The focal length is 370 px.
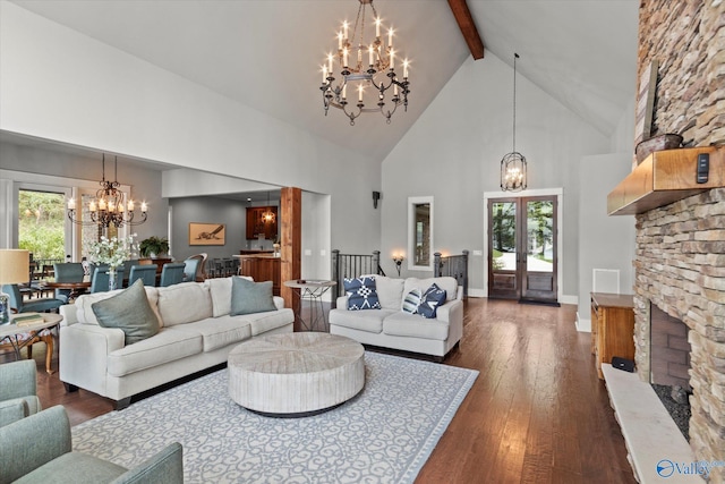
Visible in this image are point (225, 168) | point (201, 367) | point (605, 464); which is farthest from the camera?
point (225, 168)

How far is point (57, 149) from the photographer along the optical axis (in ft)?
26.1

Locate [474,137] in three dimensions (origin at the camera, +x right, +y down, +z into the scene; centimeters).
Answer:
(276, -257, 923)

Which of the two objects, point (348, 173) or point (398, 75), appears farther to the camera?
point (348, 173)

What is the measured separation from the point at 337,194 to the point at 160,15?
492cm

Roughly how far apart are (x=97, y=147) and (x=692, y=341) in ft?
18.3

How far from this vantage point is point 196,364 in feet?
12.5

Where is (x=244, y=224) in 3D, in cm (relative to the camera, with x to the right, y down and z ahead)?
(-415, -60, 1311)

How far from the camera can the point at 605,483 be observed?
224 centimetres

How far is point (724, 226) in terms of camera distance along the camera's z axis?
171 centimetres

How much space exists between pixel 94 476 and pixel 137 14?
4.56 m

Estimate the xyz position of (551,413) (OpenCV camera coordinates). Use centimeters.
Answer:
(159, 144, 315)

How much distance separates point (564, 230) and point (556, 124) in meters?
2.39

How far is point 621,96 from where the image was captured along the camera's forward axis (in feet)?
17.3

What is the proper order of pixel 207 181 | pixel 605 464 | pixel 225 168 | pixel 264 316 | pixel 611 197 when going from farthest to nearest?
pixel 207 181 → pixel 225 168 → pixel 264 316 → pixel 611 197 → pixel 605 464

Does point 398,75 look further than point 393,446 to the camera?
Yes

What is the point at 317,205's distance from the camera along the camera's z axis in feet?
28.0

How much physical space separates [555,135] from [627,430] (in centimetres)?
753

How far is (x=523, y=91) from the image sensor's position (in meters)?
8.63

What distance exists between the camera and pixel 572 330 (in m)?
5.88

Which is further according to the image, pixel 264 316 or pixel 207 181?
pixel 207 181

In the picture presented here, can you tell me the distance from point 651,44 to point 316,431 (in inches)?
154

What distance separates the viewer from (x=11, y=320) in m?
3.38
